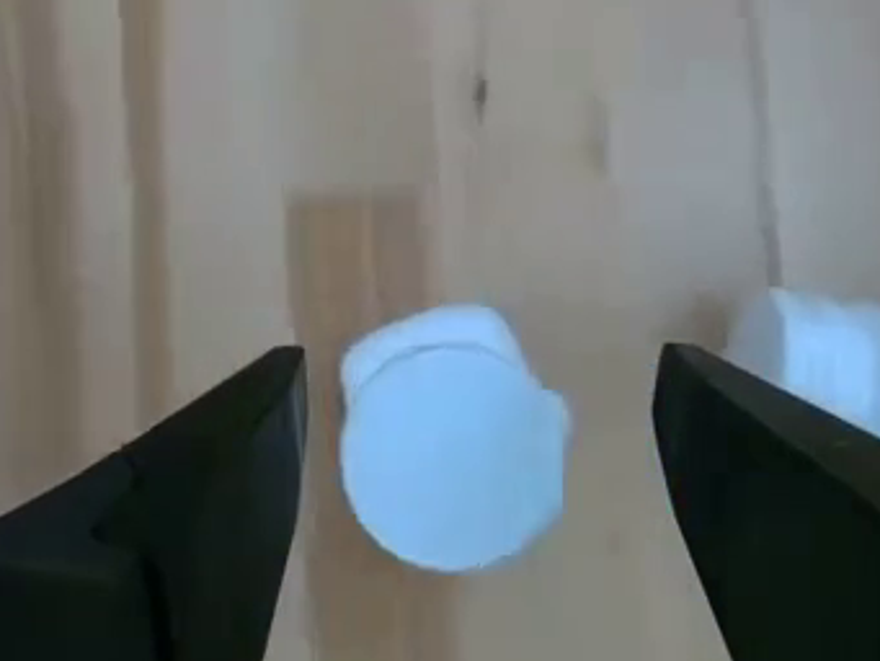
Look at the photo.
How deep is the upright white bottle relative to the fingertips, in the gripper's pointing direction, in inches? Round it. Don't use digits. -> one inch
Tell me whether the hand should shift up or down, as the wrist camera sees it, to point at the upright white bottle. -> down
